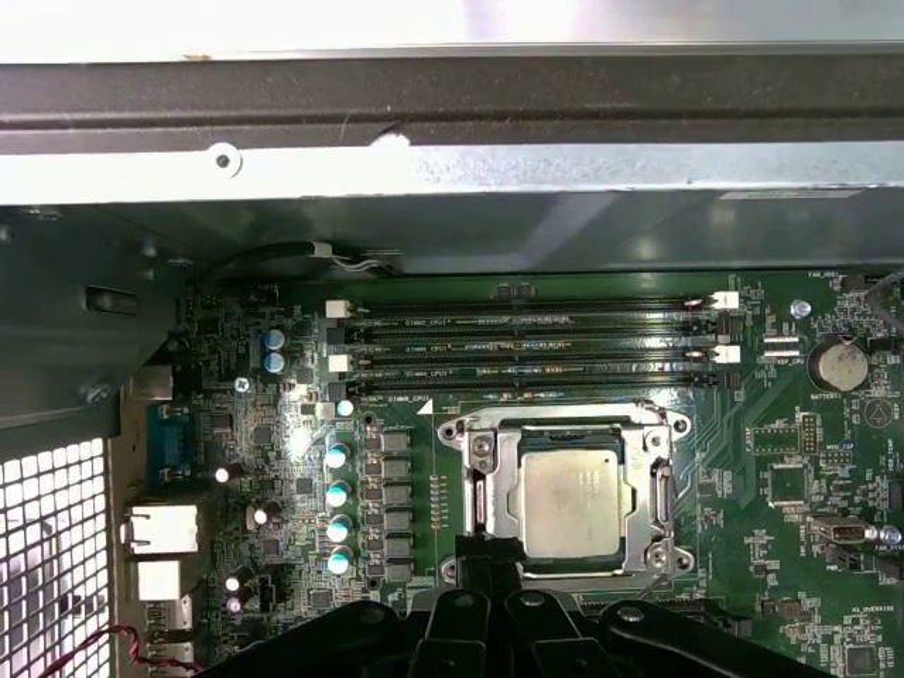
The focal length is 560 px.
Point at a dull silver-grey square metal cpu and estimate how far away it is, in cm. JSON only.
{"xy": [574, 503], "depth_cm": 21.8}
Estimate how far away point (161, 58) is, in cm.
7.5
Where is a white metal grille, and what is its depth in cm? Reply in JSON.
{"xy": [50, 550], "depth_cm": 15.8}
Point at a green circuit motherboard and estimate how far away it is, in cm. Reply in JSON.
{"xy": [793, 482], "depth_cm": 22.9}
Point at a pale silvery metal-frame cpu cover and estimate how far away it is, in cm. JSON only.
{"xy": [483, 488], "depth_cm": 22.0}
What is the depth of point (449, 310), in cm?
22.4
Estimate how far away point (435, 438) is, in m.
0.225
